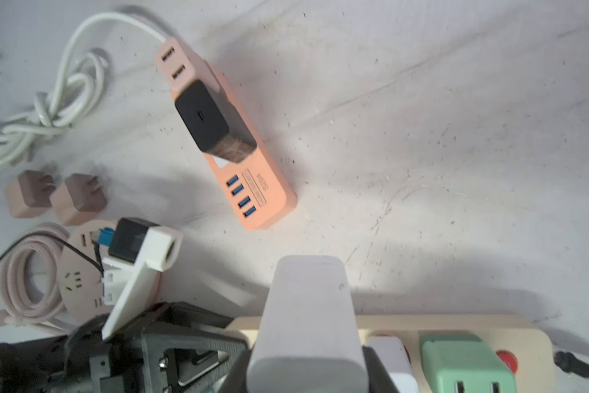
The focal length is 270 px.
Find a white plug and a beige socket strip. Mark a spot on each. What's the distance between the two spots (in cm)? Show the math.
White plug: pixel (307, 299), depth ≈ 9.3 cm
Beige socket strip: pixel (465, 322), depth ≈ 20.5 cm
Difference across the image ≈ 13.1 cm
Depth difference = 20.5 - 9.3 = 11.2 cm
Distance = √(difference across the image² + depth difference²) = √(13.1² + 11.2²) = 17.2 cm
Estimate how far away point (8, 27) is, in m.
0.379
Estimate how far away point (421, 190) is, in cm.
23.7
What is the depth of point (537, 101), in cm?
21.9
